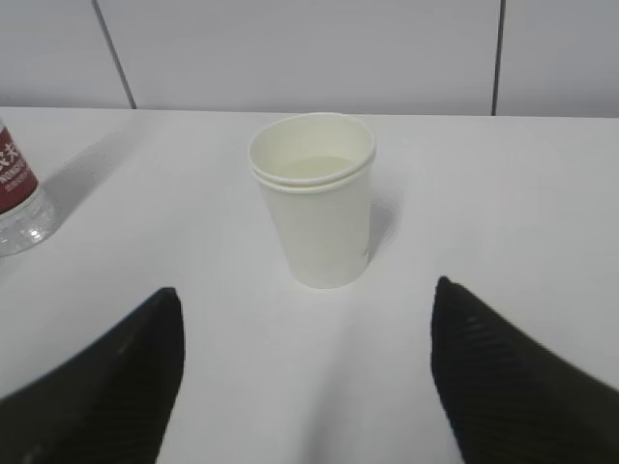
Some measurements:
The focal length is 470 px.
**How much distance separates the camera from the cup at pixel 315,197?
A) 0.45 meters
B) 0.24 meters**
B) 0.24 meters

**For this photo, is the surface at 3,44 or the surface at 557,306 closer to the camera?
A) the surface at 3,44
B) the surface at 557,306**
B) the surface at 557,306

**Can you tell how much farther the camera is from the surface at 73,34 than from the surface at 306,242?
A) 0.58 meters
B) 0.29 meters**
B) 0.29 meters

